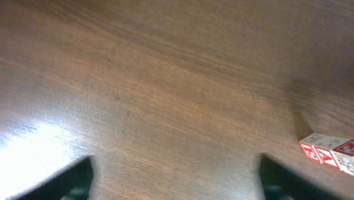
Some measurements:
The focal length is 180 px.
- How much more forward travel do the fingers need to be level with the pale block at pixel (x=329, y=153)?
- approx. 11 cm
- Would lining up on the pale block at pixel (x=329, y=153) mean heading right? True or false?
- true
